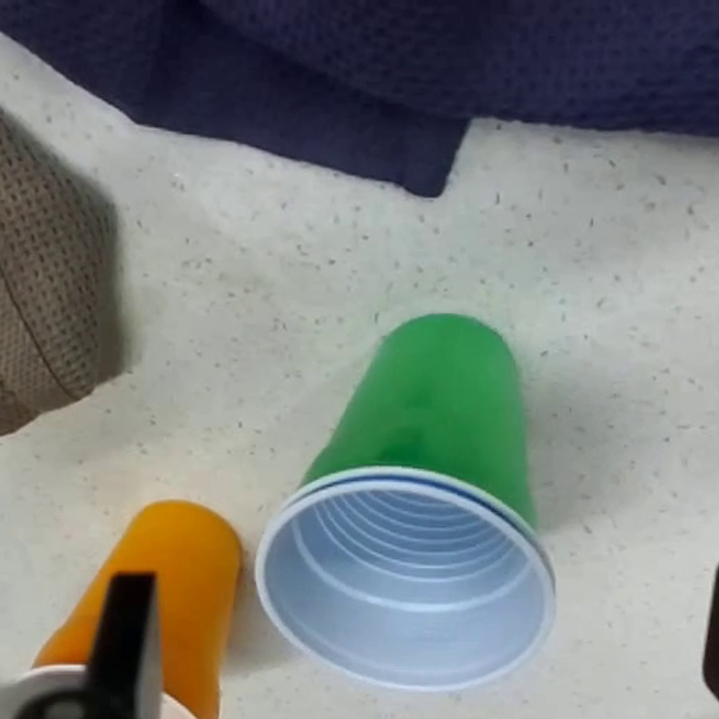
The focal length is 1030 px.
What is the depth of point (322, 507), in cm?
34.1
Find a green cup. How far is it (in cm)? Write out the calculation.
Pixel: (404, 568)
Opposite edges: (368, 369), (423, 689)
Apparent size = √((423 − 368)² + (689 − 369)²) = 325 px
Real size ≈ 11.4 cm
Distance = focal length × real size / apparent size = 1030 × 11.4 / 325 = 36.1 cm
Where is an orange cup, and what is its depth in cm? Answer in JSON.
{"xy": [181, 543], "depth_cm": 46.5}
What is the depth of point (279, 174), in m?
0.37
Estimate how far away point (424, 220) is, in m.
0.37
